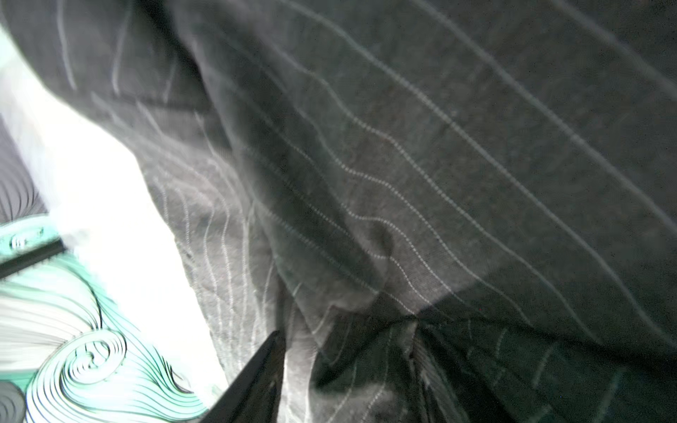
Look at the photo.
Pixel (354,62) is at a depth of 2.3 inches.
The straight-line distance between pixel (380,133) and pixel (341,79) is 0.6 inches.
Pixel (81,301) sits 22.8 inches from the camera.
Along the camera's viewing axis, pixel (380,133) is 2.5 inches out.
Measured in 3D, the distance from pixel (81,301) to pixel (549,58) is 35.5 inches.
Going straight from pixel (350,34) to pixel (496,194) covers 2.0 inches.
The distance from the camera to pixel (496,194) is 2.3 inches.
